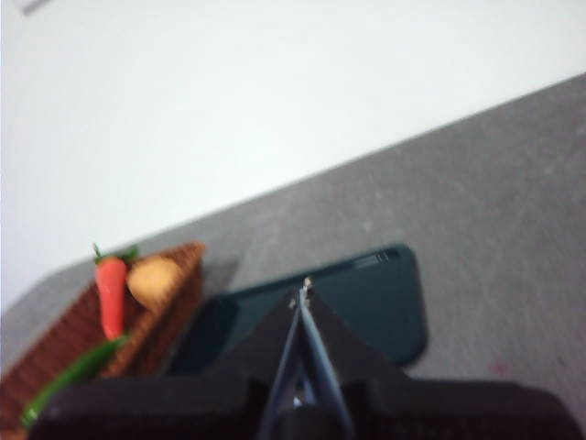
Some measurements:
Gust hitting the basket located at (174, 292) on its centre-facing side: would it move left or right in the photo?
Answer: Left
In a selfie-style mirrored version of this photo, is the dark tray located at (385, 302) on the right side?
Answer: No
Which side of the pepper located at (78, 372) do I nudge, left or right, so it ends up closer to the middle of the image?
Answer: Left
